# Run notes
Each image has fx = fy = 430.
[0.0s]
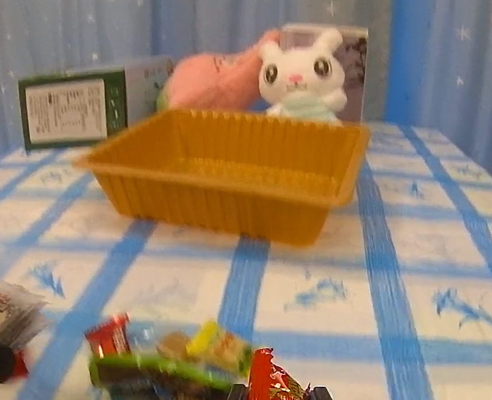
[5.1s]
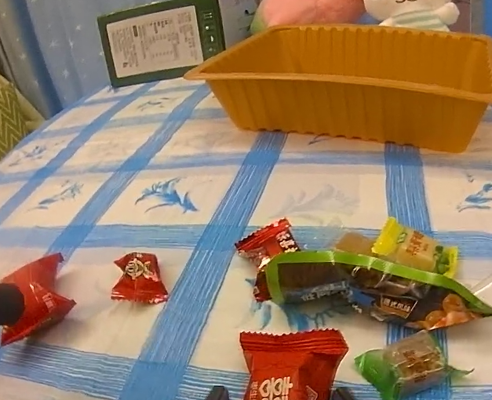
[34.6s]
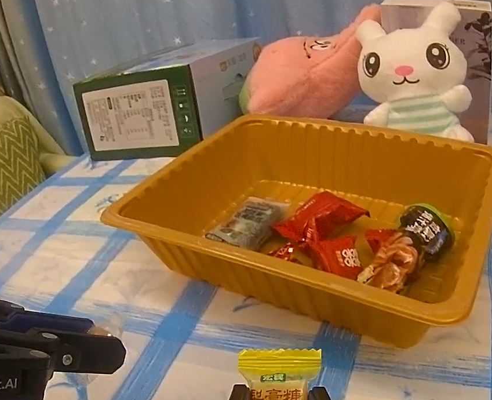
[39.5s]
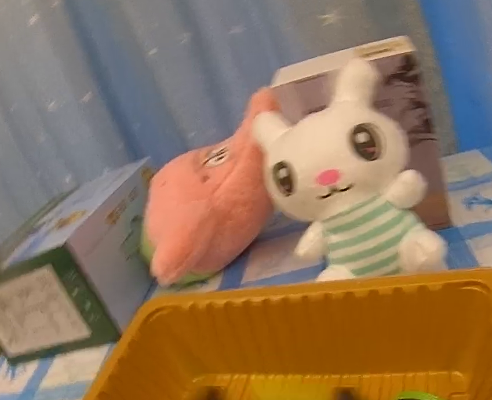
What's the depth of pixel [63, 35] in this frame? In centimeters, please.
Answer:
70.0cm.
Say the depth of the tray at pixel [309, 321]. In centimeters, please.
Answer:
27.9cm.
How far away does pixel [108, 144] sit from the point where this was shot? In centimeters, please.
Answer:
77.5cm.
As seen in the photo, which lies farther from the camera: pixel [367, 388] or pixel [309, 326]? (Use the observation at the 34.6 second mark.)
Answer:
Pixel [309, 326].
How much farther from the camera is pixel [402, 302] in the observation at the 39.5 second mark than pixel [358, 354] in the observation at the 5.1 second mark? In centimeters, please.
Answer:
7.0cm.
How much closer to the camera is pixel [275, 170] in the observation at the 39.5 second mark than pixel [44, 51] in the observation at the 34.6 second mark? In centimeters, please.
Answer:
93.3cm.
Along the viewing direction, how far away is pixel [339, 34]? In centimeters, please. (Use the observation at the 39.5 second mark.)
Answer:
51.9cm.
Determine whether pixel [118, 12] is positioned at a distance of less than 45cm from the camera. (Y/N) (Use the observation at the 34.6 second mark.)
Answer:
N.
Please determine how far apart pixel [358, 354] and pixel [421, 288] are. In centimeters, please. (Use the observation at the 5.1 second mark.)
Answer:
4.1cm.
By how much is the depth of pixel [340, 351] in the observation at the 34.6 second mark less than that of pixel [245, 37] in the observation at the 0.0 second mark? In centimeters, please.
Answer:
67.9cm.
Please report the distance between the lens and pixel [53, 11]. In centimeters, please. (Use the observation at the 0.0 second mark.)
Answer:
105.5cm.
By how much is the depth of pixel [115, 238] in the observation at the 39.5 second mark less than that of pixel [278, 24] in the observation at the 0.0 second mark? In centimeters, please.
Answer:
42.9cm.
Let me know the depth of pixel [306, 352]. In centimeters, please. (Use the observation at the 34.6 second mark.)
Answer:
14.3cm.
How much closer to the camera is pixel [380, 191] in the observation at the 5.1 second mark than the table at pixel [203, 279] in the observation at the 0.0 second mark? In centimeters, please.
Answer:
5.5cm.
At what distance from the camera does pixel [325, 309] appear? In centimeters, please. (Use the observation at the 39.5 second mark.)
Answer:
27.1cm.
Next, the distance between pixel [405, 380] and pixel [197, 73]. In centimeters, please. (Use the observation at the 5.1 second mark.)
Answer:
31.9cm.
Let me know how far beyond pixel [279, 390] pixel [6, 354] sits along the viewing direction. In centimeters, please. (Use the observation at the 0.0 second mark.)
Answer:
4.2cm.
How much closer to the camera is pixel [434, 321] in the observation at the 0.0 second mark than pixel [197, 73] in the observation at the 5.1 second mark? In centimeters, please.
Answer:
9.1cm.
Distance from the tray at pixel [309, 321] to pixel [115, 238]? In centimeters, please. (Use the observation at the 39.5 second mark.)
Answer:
28.5cm.
